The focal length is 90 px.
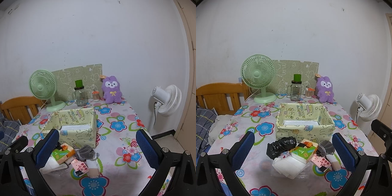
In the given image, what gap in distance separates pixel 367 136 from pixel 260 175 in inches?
63.67

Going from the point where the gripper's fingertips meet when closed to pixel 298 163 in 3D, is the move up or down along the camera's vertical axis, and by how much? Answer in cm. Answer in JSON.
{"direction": "down", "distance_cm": 12.8}

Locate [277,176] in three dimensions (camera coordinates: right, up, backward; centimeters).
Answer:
(-4.9, -22.2, -19.2)

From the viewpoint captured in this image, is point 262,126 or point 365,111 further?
point 365,111

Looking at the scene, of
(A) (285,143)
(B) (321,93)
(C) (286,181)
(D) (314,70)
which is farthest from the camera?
(D) (314,70)

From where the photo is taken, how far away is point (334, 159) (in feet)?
0.755

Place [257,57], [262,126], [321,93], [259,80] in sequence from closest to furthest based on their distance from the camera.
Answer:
1. [262,126]
2. [257,57]
3. [259,80]
4. [321,93]

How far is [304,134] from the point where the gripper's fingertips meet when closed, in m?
0.173

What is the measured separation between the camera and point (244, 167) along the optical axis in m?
0.198

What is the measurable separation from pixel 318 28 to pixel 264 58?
51.2 centimetres

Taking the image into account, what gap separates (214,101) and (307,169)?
41.84 inches

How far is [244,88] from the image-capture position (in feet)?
2.322

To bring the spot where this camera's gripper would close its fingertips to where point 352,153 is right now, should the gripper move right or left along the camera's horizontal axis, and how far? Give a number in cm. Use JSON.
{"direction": "right", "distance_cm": 5.5}

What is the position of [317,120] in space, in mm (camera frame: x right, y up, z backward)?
(115, -109, -429)

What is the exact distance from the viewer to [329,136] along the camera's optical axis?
11.62 inches

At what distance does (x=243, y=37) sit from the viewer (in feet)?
1.876

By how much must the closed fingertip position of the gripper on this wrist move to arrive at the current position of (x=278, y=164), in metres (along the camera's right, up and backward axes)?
(-0.040, -0.124, -0.064)

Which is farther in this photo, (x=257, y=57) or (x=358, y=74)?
(x=358, y=74)

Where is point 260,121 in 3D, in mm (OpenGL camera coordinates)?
(-163, -116, -425)

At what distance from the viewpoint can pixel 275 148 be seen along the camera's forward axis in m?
0.259

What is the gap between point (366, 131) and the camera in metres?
1.089

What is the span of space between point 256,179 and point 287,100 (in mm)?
558

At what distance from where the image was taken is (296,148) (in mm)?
239

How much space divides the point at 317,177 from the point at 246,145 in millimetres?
245

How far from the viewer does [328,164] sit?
0.737 ft

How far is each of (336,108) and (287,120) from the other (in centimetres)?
36.5
